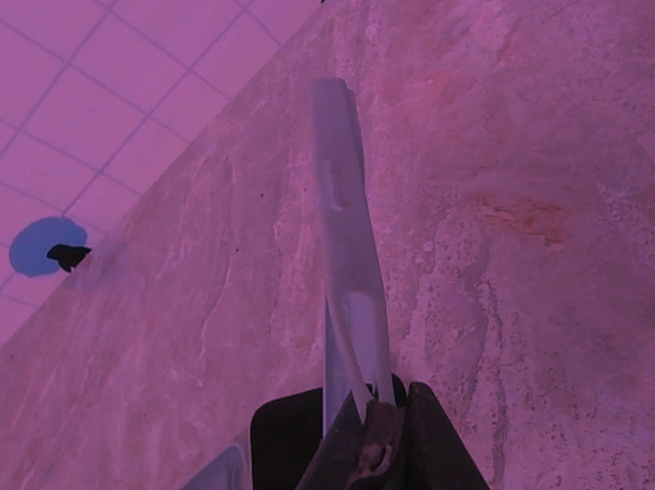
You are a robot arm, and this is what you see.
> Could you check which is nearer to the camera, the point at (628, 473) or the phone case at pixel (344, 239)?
The phone case at pixel (344, 239).
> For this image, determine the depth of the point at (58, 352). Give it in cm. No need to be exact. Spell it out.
Fifty-three centimetres.
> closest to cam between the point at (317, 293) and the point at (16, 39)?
The point at (317, 293).
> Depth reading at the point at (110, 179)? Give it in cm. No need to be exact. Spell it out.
Fifty-five centimetres.
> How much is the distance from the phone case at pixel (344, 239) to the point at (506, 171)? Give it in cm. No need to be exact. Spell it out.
Seventeen centimetres.
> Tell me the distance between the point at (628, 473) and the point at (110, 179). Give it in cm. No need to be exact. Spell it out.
Fifty-one centimetres.
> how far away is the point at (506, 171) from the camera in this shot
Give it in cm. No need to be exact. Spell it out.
Twenty-five centimetres.
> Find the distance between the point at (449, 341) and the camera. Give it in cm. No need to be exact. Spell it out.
Twenty-four centimetres.
